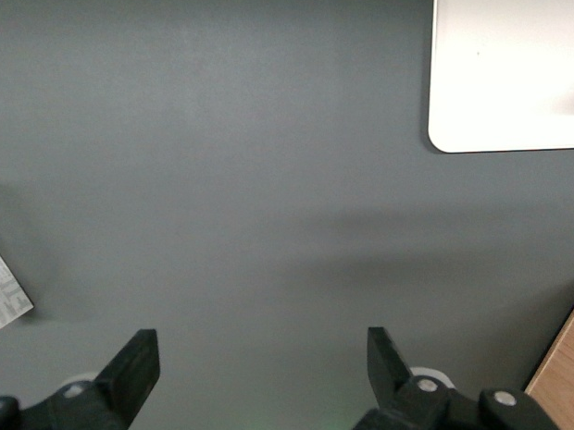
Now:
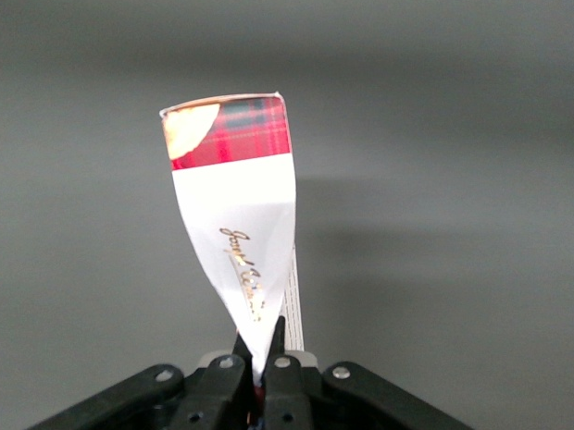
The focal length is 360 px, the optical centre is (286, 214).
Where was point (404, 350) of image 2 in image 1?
[271, 192]
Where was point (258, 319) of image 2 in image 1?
moved
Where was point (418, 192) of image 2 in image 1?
[268, 61]
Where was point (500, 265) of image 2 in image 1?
[339, 118]
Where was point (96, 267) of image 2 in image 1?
[24, 142]
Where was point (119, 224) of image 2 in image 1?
[37, 104]
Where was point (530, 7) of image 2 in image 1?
out of view
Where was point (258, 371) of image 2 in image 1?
moved
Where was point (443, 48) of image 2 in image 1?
out of view
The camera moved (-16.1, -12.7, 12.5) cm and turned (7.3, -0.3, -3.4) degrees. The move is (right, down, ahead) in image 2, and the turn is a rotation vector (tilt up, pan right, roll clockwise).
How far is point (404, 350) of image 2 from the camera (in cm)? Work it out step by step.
Same point in image 1: (271, 192)
Lens distortion: small
Without the rotation = (271, 192) rotated by (-7.3, 0.3, 3.4) degrees = (273, 237)
Shift in x = 273 - 404 = -131 px
Pixels from centre = 273 - 286 = -13 px
Depth = (focal length * move right - pixels from centre * move ahead) / shift = (360 * (-16.1) - (-13) * 12.5) / (-131) = (-5796 - (-162.5)) / (-131) = -5633.5 / (-131) = 43.0 cm
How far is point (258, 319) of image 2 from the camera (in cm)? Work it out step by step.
Same point in image 1: it moved, so can't triangulate
Estimated depth: about 12.7 cm
